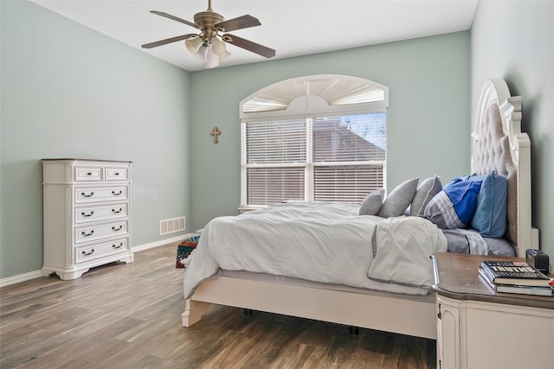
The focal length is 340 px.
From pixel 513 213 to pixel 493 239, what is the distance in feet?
0.58

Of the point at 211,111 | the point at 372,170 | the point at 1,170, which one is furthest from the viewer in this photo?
the point at 211,111

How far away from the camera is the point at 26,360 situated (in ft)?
6.34

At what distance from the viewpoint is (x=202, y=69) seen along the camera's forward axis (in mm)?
5703

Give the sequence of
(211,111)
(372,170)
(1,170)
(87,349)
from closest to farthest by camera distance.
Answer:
(87,349), (1,170), (372,170), (211,111)

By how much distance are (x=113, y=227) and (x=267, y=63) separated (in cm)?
324

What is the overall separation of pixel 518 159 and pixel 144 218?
452 cm

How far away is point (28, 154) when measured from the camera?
3516 mm

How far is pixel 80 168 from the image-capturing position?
11.8 ft

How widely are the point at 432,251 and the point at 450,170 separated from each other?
279 centimetres

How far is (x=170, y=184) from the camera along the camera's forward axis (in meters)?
5.45

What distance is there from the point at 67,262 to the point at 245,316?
2139mm

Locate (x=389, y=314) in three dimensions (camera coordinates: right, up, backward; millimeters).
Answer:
(657, -760, -1980)

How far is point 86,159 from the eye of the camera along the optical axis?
368cm

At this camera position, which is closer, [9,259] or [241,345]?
[241,345]

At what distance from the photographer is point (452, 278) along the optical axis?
46.9 inches

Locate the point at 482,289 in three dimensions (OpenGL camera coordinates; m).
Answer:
(0.64, -0.33, -1.07)

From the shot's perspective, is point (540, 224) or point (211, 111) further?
point (211, 111)

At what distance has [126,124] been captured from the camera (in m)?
4.66

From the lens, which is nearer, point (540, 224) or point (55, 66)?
point (540, 224)

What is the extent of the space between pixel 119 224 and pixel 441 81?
437 centimetres

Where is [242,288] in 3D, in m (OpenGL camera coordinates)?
(-0.23, -0.71, -2.32)

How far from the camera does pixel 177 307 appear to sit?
2.75 metres
